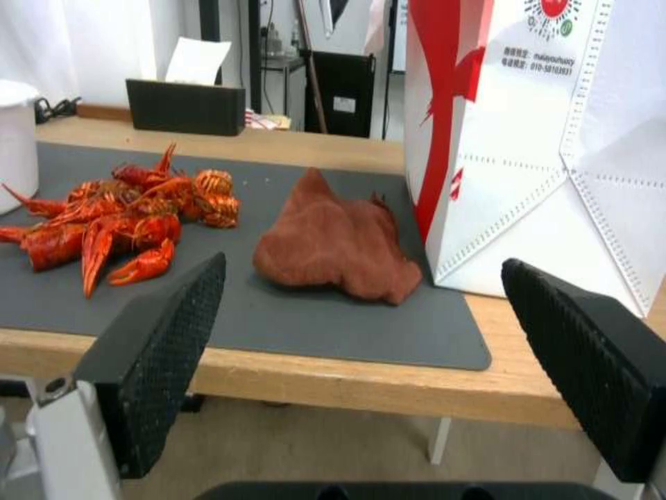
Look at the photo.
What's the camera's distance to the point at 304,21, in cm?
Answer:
248.4
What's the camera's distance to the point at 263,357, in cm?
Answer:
24.2
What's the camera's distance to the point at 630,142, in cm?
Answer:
27.0
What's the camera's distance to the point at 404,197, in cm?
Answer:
52.5
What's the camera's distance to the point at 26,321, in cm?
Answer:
25.1
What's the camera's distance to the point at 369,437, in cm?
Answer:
112.9
